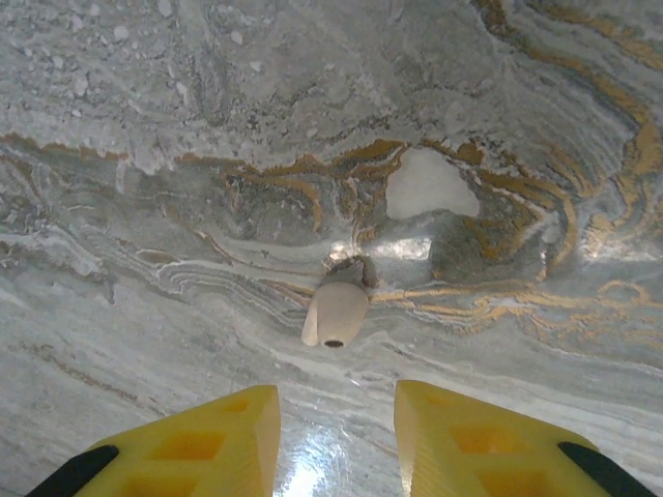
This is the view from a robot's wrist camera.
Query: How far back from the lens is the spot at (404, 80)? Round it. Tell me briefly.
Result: Measured from the camera, the spot at (404, 80) is 0.08 m away.
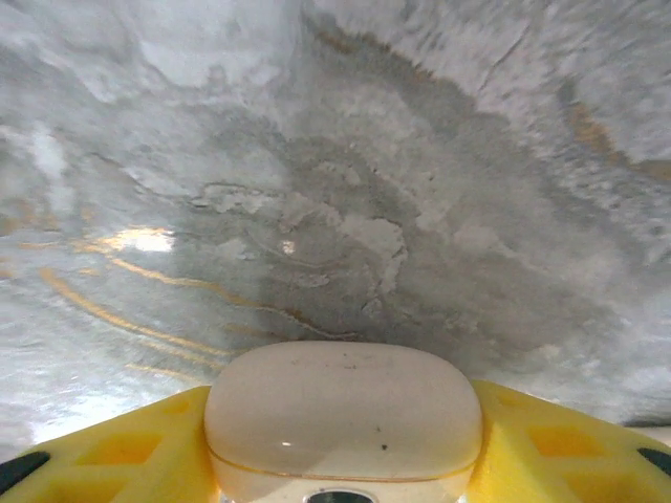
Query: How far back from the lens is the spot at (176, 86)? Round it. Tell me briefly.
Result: Measured from the camera, the spot at (176, 86) is 0.07 m away.
